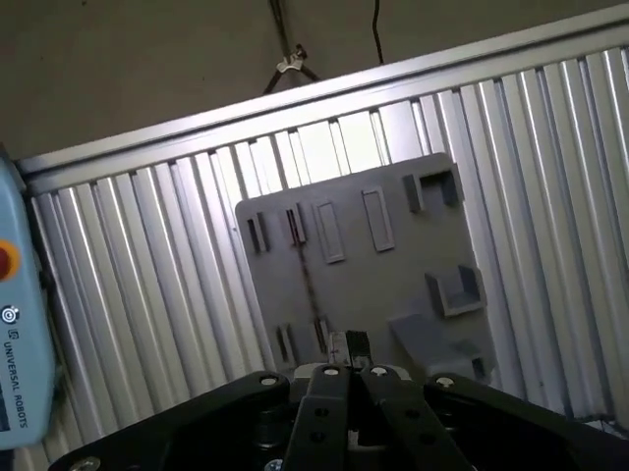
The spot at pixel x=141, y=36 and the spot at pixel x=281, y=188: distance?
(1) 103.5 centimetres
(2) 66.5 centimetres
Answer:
(1) 103.5 centimetres
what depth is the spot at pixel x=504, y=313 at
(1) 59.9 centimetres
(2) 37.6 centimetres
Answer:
(2) 37.6 centimetres
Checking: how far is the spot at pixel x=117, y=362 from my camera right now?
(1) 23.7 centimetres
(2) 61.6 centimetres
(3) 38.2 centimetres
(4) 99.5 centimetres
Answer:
(3) 38.2 centimetres
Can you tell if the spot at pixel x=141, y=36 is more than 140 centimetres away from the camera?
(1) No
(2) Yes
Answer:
(1) No
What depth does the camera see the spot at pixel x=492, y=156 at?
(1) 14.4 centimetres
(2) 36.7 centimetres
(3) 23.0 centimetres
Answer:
(2) 36.7 centimetres
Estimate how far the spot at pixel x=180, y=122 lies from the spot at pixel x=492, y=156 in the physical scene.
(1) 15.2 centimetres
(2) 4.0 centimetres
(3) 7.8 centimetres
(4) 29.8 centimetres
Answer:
(4) 29.8 centimetres
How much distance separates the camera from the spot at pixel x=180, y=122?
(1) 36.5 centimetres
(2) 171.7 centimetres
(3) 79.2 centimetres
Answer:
(1) 36.5 centimetres
